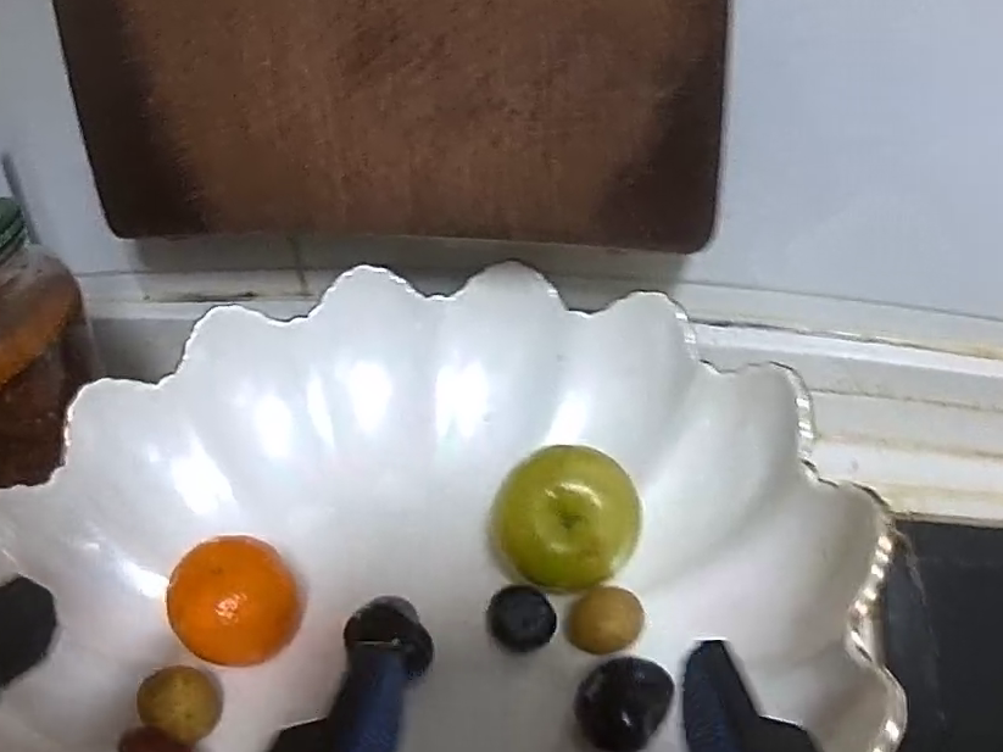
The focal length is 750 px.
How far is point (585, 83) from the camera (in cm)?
21.8
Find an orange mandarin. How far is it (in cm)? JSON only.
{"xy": [234, 600], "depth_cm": 21.9}
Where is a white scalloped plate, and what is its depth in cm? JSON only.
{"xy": [408, 399], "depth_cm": 30.2}
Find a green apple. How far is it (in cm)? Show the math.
Position in the image: (566, 517)
Endpoints: (541, 588), (593, 448)
Span in the image = sqrt((593 - 541)^2 + (588 - 448)^2) = 149 px
Real span: about 4.7 cm
Depth = focal length * real span / span in the image = 750 * 4.7 / 149 = 23.7 cm
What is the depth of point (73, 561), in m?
0.227
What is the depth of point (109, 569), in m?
0.238
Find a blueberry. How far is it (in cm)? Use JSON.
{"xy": [523, 619], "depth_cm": 23.0}
